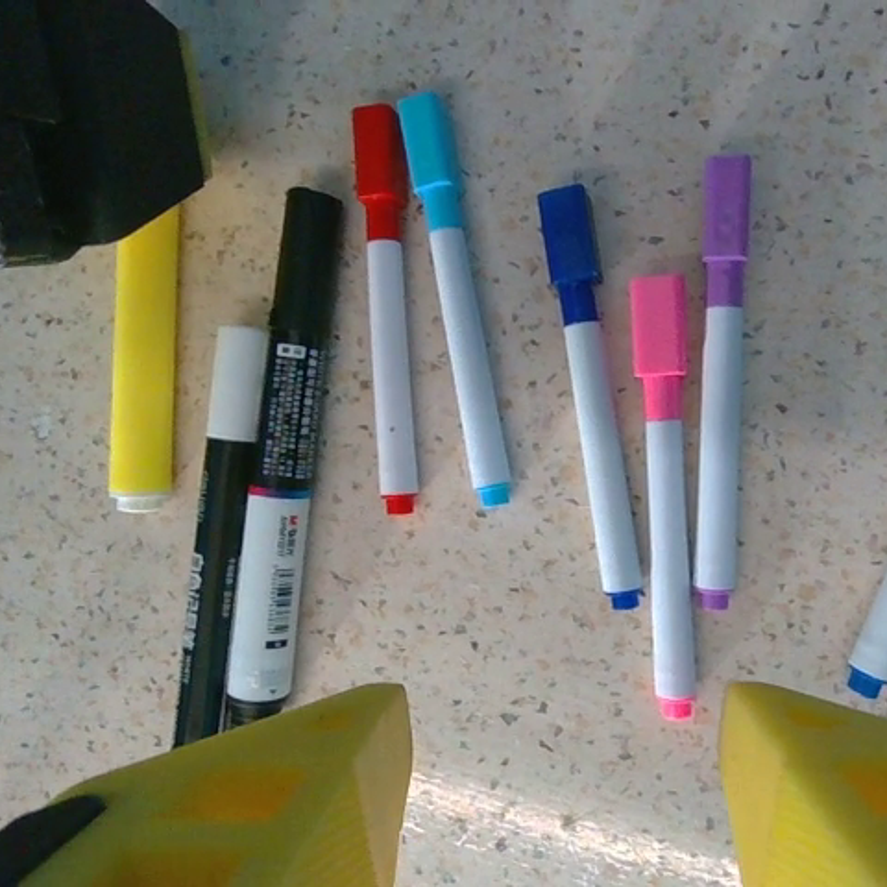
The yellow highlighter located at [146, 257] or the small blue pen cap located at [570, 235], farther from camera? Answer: The yellow highlighter.
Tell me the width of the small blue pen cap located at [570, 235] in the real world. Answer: 1.2 cm.
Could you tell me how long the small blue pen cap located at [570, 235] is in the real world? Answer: 3.2 cm.
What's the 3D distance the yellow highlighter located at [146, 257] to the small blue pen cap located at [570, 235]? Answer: 12.3 cm.
